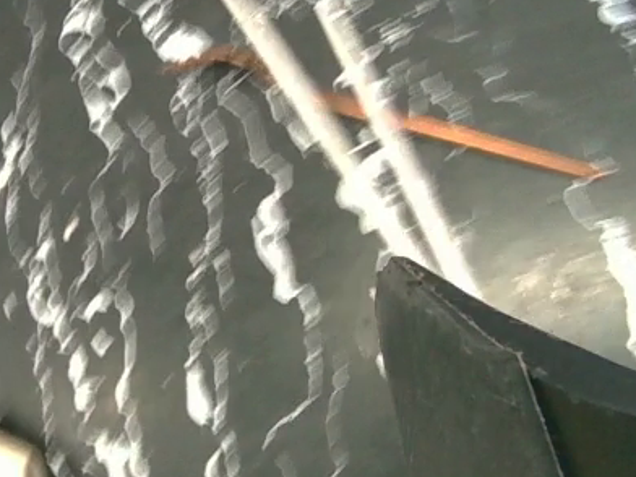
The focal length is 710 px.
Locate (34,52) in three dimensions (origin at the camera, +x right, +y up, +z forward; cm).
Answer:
(-17.8, 11.7, 41.6)

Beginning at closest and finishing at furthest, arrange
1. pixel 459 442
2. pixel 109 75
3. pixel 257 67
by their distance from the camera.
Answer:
1. pixel 459 442
2. pixel 257 67
3. pixel 109 75

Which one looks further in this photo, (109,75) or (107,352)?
(109,75)

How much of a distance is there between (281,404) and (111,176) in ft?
0.514

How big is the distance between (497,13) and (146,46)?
18.9 cm

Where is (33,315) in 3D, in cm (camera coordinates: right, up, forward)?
(-16.3, -4.5, 38.7)

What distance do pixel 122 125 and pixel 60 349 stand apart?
0.427 feet

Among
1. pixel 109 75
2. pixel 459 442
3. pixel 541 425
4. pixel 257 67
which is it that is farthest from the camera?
pixel 109 75

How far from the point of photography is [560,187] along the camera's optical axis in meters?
0.313

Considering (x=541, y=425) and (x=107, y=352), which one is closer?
(x=541, y=425)

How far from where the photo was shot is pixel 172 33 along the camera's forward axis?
15.14 inches

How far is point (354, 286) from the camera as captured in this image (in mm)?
334

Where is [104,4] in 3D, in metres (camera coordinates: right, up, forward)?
(-0.129, 0.142, 0.403)

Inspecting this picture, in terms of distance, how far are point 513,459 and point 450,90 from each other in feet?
0.860

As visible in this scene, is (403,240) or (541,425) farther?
(403,240)

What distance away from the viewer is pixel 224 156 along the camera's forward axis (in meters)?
0.364

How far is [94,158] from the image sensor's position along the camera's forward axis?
0.389 metres

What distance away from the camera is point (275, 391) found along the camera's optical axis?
1.112 ft

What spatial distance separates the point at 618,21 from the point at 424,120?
8.9 centimetres

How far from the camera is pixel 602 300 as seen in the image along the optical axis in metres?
0.303

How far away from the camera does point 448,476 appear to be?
11.3 cm

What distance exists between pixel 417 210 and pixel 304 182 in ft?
0.186

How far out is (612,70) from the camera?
312 mm
